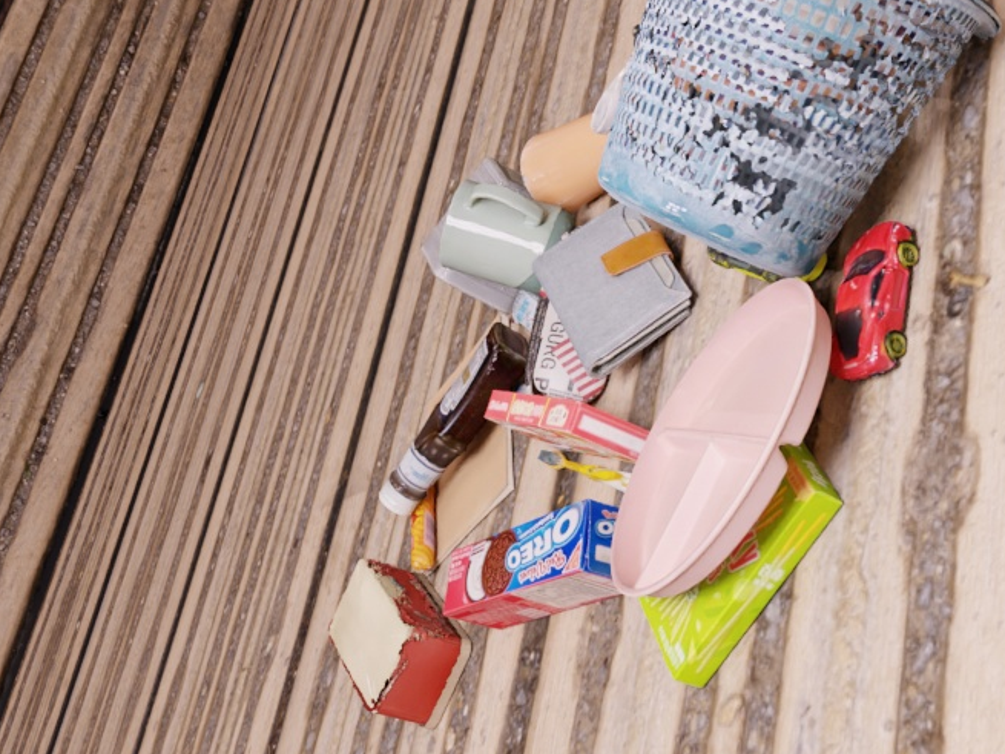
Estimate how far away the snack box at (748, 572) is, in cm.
88.7
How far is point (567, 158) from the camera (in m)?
1.21
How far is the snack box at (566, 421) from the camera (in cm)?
109.0
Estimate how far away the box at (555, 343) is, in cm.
118.9
